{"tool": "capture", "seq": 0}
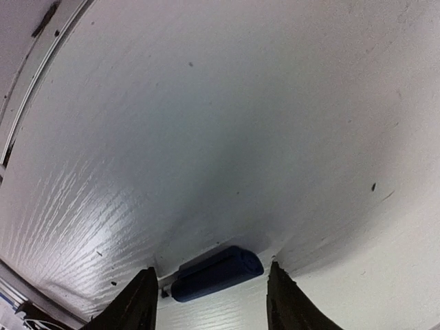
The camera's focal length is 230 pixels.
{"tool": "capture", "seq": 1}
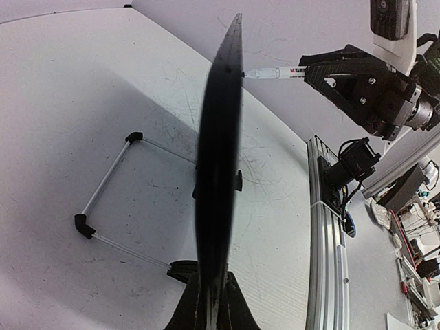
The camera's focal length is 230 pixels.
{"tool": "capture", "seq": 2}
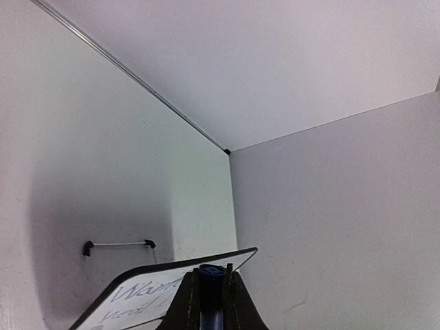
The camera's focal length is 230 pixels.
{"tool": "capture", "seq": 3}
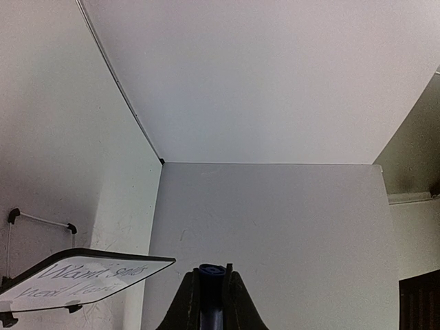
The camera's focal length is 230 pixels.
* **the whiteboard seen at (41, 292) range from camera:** 17.6 cm
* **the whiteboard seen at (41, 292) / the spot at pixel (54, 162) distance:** 23.9 cm
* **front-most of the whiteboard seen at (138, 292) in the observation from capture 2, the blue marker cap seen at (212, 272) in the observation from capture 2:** The blue marker cap
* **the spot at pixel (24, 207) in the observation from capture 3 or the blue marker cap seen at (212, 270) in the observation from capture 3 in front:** The blue marker cap seen at (212, 270) in the observation from capture 3
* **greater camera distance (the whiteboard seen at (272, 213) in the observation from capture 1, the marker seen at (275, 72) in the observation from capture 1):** The whiteboard
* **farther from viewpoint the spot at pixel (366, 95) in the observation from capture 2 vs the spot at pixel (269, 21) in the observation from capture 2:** The spot at pixel (366, 95) in the observation from capture 2
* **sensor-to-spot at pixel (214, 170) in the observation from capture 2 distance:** 80.8 cm
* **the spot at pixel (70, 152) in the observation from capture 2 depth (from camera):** 33.4 cm
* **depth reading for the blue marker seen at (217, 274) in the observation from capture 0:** 8.4 cm
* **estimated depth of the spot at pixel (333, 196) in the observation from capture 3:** 84.7 cm
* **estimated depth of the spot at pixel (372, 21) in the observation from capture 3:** 37.1 cm
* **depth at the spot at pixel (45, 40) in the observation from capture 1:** 30.6 cm
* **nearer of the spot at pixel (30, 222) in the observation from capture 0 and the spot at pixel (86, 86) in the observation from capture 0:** The spot at pixel (86, 86) in the observation from capture 0
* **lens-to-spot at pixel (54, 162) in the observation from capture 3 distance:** 34.6 cm
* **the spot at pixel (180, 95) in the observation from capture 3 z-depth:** 65.1 cm
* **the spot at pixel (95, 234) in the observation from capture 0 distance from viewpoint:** 9.2 cm
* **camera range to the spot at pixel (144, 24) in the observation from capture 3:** 45.0 cm
